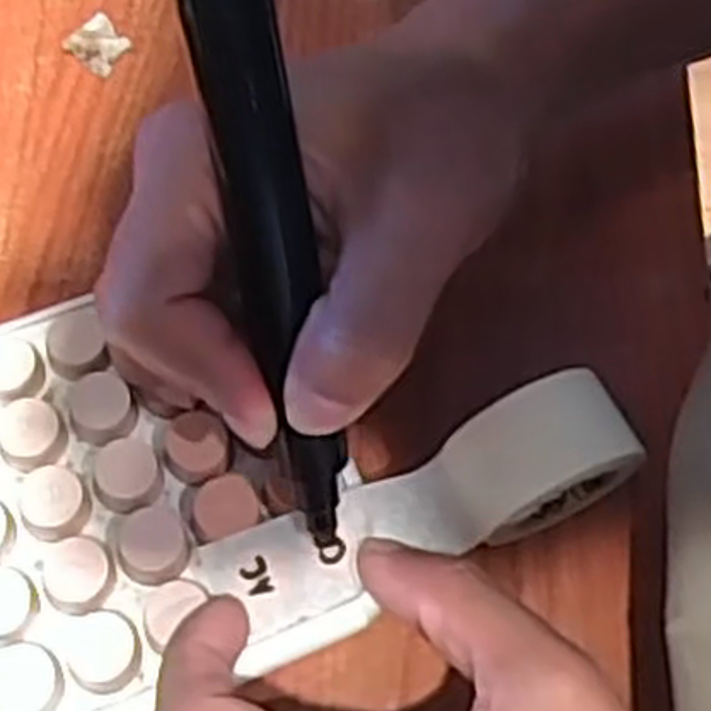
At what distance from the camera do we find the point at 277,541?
0.30m

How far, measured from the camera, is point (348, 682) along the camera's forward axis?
12.29 inches

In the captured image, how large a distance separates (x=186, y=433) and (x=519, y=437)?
8.2 cm

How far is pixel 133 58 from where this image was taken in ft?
1.27

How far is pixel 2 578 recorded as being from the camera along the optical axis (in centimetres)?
29.2

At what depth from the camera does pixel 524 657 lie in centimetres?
26.4

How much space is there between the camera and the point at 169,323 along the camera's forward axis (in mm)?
250

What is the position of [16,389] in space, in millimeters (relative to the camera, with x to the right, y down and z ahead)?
(-88, 9, 312)

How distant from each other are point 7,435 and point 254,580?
0.240 ft

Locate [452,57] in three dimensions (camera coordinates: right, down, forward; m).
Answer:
(0.023, -0.069, 0.280)

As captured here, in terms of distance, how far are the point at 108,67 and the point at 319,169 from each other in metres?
0.16

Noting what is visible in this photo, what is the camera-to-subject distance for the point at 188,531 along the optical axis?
30.6 cm

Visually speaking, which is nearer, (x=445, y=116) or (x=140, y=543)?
(x=445, y=116)

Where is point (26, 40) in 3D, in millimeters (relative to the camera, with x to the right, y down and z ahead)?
(-110, -105, 391)

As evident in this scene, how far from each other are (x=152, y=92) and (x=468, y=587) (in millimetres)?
195

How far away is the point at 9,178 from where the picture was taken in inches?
14.44

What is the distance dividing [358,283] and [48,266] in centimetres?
14.0

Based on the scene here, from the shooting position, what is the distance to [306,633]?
29.8 centimetres
